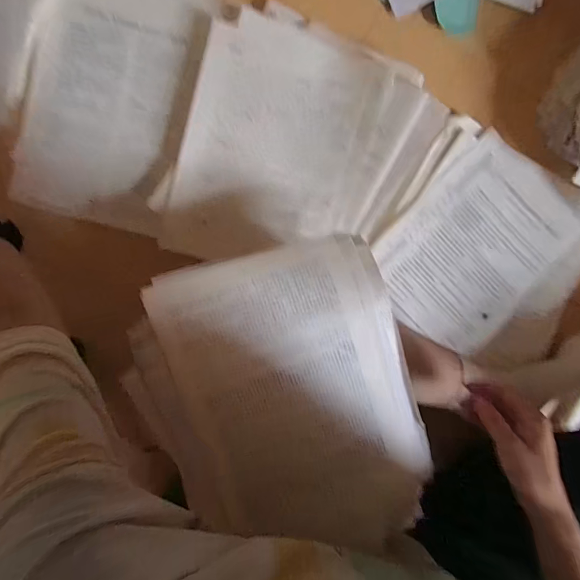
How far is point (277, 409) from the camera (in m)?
0.351
